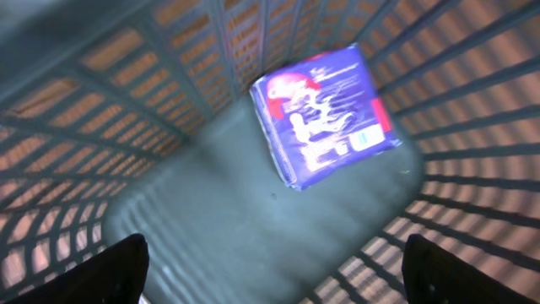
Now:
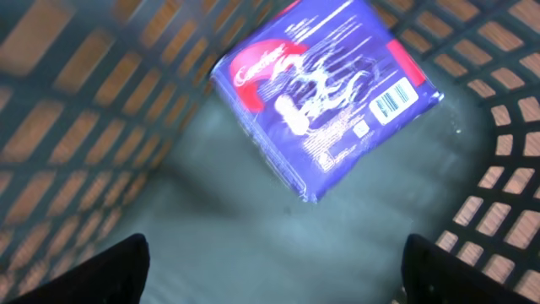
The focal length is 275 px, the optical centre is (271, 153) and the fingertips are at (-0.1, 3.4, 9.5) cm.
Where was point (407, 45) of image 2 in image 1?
[384, 104]
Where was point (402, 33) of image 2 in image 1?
[383, 95]
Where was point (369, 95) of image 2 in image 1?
[353, 129]
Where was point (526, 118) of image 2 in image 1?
[445, 173]
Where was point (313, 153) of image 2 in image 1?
[307, 157]
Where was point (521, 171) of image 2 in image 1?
[436, 206]
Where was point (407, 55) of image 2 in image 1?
[384, 110]
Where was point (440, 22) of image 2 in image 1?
[407, 96]
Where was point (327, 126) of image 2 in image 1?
[321, 141]
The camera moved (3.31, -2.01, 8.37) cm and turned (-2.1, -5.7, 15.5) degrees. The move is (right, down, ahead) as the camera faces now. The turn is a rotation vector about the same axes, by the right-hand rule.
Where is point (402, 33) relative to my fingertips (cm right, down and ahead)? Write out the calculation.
In image 1: (383, 95)
Lens distortion: small
Corrected for the turn = (383, 95) rotated by (2.1, 5.7, -15.5) degrees = (395, 48)
Shift in y = 48 - 33 = 15 px
Pixels from centre = 48 - 153 = -105 px
Depth = (focal length × move down - pixels from centre × move ahead) / shift = (275 × (-2.01) - (-105) × 8.37) / 15 = (-552.75 - (-878.85)) / 15 = 326.1 / 15 = 21.7 cm
Right of the camera = (x - centre x) × depth / focal length = (402 - 271) × 21.7 / 275 = 10.3 cm
Down from the camera = (y - centre y) × depth / focal length = (33 - 153) × 21.7 / 275 = -9.5 cm
From the fingertips = (right, down, depth) - fingertips = (10.3, -9.5, 21.7) - (-0.1, 3.4, 9.5) = (10.4, -12.9, 12.2) cm
Would closing now pinch that exact spot? no
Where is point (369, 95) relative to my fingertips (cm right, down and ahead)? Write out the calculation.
In image 1: (353, 129)
Lens distortion: small
Corrected for the turn = (353, 129) rotated by (2.1, 5.7, -15.5) degrees = (373, 92)
Shift in x = 373 - 369 = 4 px, too small to triangulate
Depth by eye ≈ 19.0 cm
Right of the camera = (x - centre x) × depth / focal length = (369 - 271) × 19.0 / 275 = 6.8 cm
Down from the camera = (y - centre y) × depth / focal length = (95 - 153) × 19.0 / 275 = -4.0 cm
From the fingertips = (right, down, depth) - fingertips = (6.8, -4.0, 19.0) - (-0.1, 3.4, 9.5) = (6.9, -7.4, 9.5) cm
Would closing now pinch that exact spot? no
